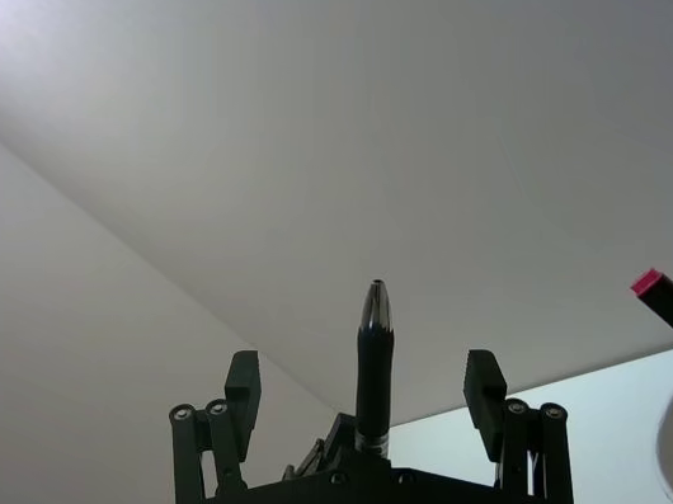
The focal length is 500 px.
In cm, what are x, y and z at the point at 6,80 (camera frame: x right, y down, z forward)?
(-48.0, -25.0, 71.8)

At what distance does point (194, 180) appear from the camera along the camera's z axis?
0.63 m

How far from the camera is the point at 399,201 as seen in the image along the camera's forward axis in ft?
1.52

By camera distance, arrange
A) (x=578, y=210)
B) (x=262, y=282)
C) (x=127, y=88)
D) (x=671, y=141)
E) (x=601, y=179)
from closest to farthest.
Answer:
(x=671, y=141)
(x=601, y=179)
(x=578, y=210)
(x=127, y=88)
(x=262, y=282)

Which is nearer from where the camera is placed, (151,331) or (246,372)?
(246,372)

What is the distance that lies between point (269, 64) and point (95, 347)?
0.58 metres

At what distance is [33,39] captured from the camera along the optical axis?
1.978 ft

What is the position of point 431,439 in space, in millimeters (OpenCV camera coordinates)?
(130, 259, 682)

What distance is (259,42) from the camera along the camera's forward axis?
1.379 feet

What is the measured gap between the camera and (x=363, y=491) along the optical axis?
0.363ft

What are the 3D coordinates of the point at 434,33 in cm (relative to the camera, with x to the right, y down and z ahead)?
(6.6, -14.7, 33.6)

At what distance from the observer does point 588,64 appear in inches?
11.75

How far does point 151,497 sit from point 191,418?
0.71 metres

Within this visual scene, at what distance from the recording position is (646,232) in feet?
1.16

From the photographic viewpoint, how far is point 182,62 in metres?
0.49

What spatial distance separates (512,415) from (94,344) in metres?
0.78

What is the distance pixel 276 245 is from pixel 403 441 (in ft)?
1.21

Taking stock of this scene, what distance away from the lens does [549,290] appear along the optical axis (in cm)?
44.2

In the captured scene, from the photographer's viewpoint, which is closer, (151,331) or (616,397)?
(616,397)

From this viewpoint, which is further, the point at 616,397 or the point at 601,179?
the point at 616,397

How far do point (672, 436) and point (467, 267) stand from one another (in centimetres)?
28.1

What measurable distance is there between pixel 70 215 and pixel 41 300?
6.32 inches

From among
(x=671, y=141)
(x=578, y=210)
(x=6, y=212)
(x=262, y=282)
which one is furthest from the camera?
(x=6, y=212)
